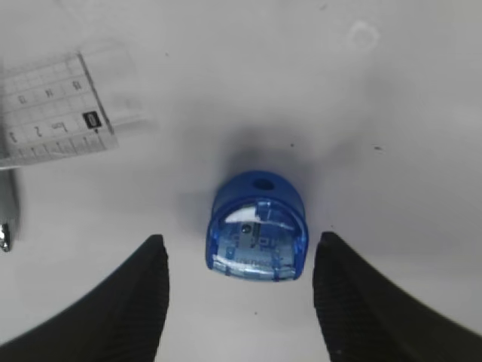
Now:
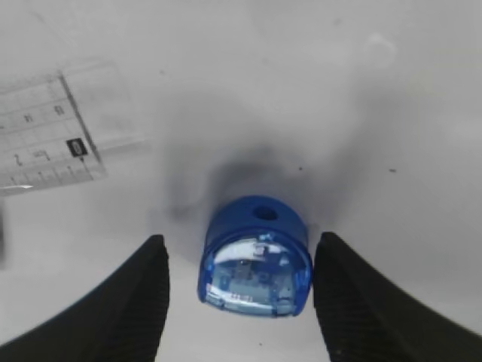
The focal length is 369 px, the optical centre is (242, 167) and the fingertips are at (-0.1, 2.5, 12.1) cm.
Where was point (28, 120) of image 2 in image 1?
[49, 94]
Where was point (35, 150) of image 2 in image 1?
[54, 122]
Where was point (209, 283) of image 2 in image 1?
[215, 252]
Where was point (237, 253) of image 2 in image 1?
[240, 220]
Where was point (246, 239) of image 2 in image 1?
[247, 207]
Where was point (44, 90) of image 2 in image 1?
[64, 67]
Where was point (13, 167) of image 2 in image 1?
[34, 138]
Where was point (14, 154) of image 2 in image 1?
[35, 126]
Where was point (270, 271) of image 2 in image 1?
[270, 237]
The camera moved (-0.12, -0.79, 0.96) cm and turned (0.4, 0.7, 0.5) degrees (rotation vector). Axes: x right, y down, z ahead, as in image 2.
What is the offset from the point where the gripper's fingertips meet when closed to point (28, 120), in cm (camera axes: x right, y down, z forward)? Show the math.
Match in image 1: (49, 94)
Lens distortion: small
With the camera's turn undone = (49, 94) rotated by (-0.4, -0.7, -0.5) degrees = (43, 98)
Parallax in y = 98 - 120 = -22 px
Pixels from centre = 98 - 167 = -69 px
Depth = (focal length × move down - pixels from centre × move ahead) / parallax = (369 × (-0.79) - (-69) × 0.96) / (-22) = (-291.51 - (-66.24)) / (-22) = -225.27 / (-22) = 10.2 cm
Right of the camera = (x - centre x) × depth / focal length = (28 - 242) × 10.2 / 369 = -5.9 cm
Down from the camera = (y - centre y) × depth / focal length = (120 - 167) × 10.2 / 369 = -1.3 cm
From the fingertips = (right, down, depth) - fingertips = (-5.9, -1.3, 10.2) - (-0.1, 2.5, 12.1) = (-5.8, -3.8, -1.9) cm
Would the fingertips close on that exact spot? no
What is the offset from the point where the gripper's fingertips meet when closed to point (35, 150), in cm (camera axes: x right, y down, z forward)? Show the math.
Match in image 1: (54, 122)
Lens distortion: small
With the camera's turn undone = (54, 122) rotated by (-0.4, -0.7, -0.5) degrees = (48, 126)
Parallax in y = 126 - 150 = -24 px
Pixels from centre = 126 - 167 = -41 px
Depth = (focal length × move down - pixels from centre × move ahead) / parallax = (369 × (-0.79) - (-41) × 0.96) / (-24) = (-291.51 - (-39.36)) / (-24) = -252.15 / (-24) = 10.5 cm
Right of the camera = (x - centre x) × depth / focal length = (35 - 242) × 10.5 / 369 = -5.9 cm
Down from the camera = (y - centre y) × depth / focal length = (150 - 167) × 10.5 / 369 = -0.5 cm
From the fingertips = (right, down, depth) - fingertips = (-5.9, -0.5, 10.5) - (-0.1, 2.5, 12.1) = (-5.8, -3.0, -1.6) cm
Would the fingertips close on that exact spot? no
